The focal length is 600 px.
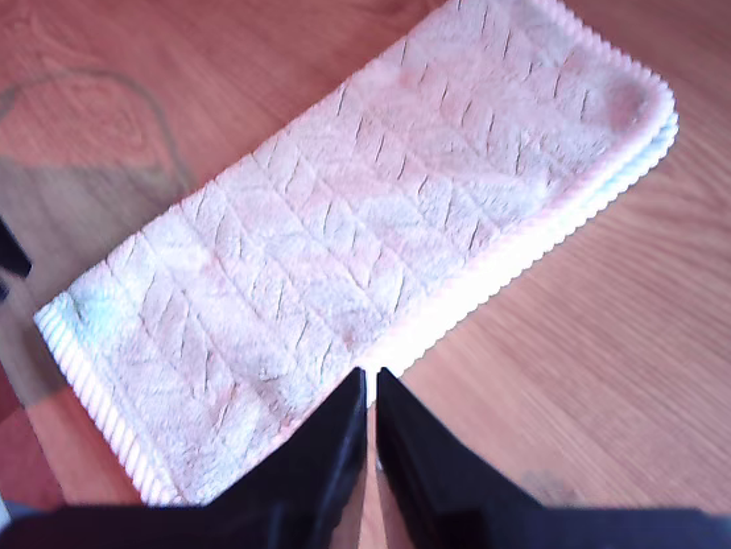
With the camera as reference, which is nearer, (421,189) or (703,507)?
(703,507)

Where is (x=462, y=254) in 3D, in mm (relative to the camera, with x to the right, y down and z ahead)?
(41, -9, 252)

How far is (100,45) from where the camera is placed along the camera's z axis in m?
0.373

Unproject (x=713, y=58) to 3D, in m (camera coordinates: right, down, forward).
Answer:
(0.167, -0.104, 0.287)

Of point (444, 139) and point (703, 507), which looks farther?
point (444, 139)

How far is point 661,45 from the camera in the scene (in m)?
0.295

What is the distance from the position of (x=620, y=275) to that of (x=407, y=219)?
92mm

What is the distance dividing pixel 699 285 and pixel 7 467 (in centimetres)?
30.2

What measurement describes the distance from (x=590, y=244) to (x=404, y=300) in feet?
0.275

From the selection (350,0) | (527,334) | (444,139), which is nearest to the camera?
(527,334)

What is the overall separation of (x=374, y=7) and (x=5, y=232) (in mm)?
228

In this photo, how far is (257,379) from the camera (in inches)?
9.58

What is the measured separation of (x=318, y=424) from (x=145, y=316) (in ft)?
0.612

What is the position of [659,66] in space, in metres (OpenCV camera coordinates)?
(0.142, -0.101, 0.290)

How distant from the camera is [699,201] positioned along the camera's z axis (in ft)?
0.841

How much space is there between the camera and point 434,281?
0.818ft

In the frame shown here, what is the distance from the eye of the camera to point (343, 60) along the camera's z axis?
0.330 metres

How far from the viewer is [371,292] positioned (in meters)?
0.251

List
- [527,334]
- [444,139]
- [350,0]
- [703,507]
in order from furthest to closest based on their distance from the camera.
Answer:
1. [350,0]
2. [444,139]
3. [527,334]
4. [703,507]

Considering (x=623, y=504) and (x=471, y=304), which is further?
(x=471, y=304)

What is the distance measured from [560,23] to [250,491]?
27.7 cm

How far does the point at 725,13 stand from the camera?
297 millimetres

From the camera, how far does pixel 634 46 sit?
298mm
